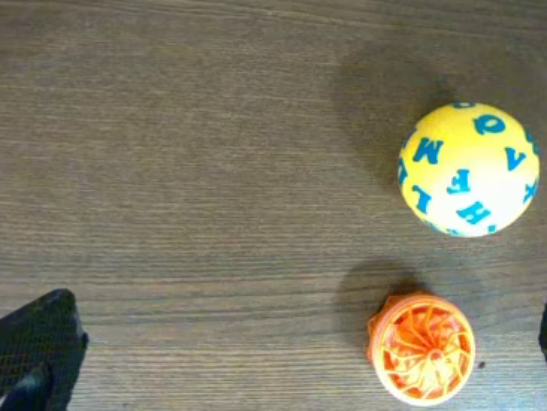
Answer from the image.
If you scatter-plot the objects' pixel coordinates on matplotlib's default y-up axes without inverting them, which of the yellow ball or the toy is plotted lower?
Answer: the yellow ball
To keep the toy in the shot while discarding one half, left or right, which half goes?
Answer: left
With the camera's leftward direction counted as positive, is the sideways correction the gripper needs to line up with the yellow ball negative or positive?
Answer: negative
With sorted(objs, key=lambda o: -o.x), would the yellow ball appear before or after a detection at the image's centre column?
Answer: before
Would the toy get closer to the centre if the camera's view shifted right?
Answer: yes
